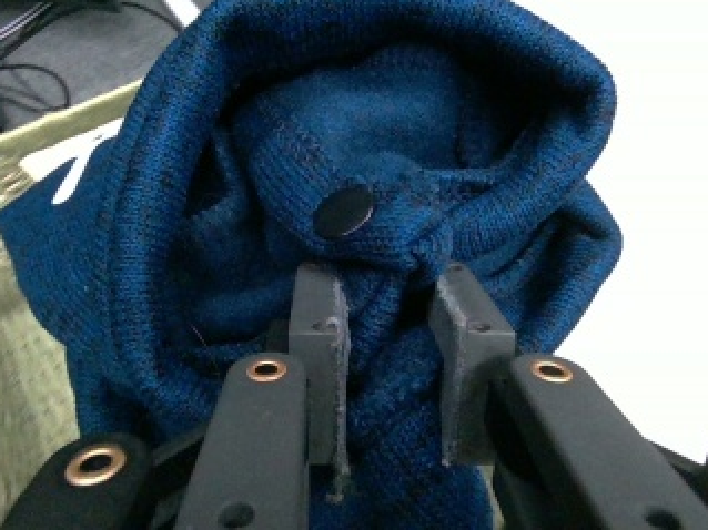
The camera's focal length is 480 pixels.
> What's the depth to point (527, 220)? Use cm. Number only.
10.3
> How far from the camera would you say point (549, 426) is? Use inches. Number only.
2.4
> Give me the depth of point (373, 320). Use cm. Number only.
9.5
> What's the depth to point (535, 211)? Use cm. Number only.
10.2
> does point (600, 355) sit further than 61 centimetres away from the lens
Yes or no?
no
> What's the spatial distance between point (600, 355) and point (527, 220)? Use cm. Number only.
29.8
